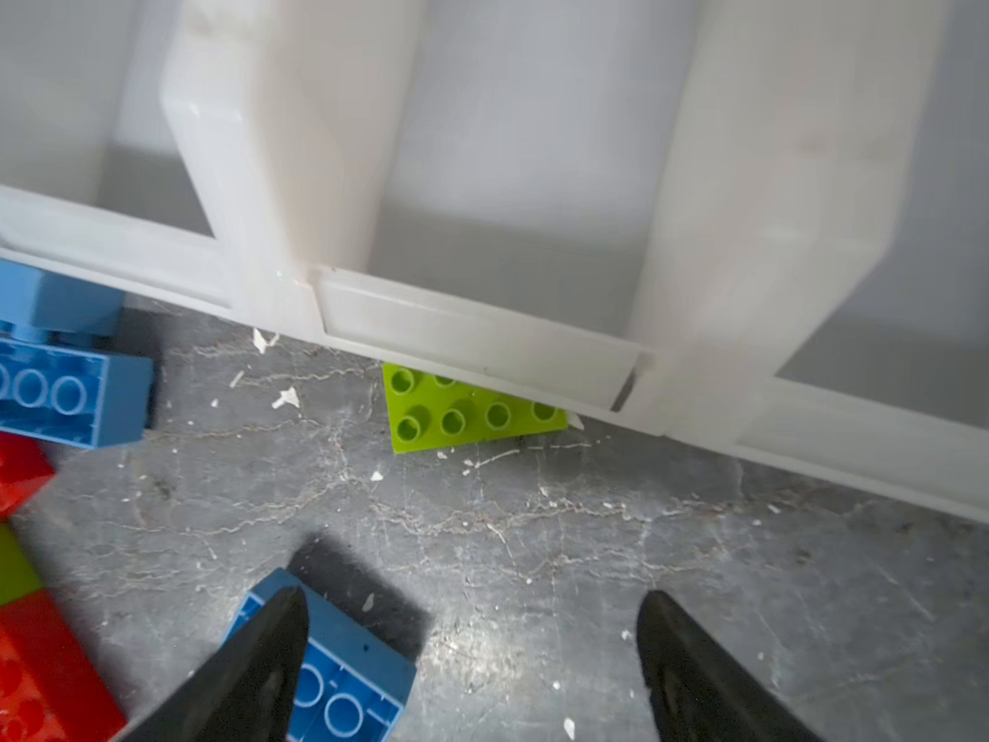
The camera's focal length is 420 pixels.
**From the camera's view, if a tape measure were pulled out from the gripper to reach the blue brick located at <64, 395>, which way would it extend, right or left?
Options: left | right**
left

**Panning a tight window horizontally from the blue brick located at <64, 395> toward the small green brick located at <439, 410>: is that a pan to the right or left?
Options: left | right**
right

